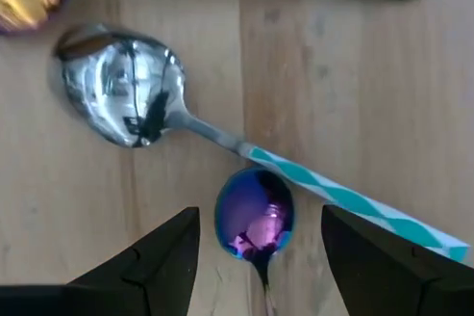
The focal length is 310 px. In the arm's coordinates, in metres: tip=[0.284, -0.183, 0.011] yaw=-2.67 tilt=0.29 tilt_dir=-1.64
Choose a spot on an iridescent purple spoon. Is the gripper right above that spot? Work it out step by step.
Iridescent purple spoon: pixel (252, 214)
Going straight down, the gripper lands at: (255, 212)
Offset right in the image ≈ -0.002 m
Offset up in the image ≈ -0.001 m
Image right, in the arm's axes = (cos(yaw), sin(yaw)) = (cos(-2.67), sin(-2.67)) = (-0.891, -0.454)
Image up, in the arm's axes = (-sin(yaw), cos(yaw)) = (0.454, -0.891)
Move = offset right × image right + offset up × image up = -0.002 × (-0.891, -0.454) + (-0.001) × (0.454, -0.891) = (0.001, 0.002) m
New position = tip + move = (0.284, -0.183) + (0.001, 0.002) = (0.285, -0.181) m
Distance to move = √(0.001² + 0.002²) = 0.002 m
Lined up (within 0.02 m)? 0.002 < 0.02, so yes
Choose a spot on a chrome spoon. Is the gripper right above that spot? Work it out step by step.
Chrome spoon: pixel (127, 89)
Going straight down, the gripper lands at: (255, 212)
Offset right in the image ≈ -0.046 m
Offset up in the image ≈ 0.045 m
Image right, in the arm's axes = (cos(yaw), sin(yaw)) = (cos(-2.67), sin(-2.67)) = (-0.891, -0.454)
Image up, in the arm's axes = (-sin(yaw), cos(yaw)) = (0.454, -0.891)
Move = offset right × image right + offset up × image up = -0.046 × (-0.891, -0.454) + 0.045 × (0.454, -0.891) = (0.061, -0.019) m
New position = tip + move = (0.284, -0.183) + (0.061, -0.019) = (0.345, -0.202) m
Distance to move = √(0.061² + (-0.019)²) = 0.064 m
Lined up (within 0.02 m)? 0.064 ≥ 0.02, so no
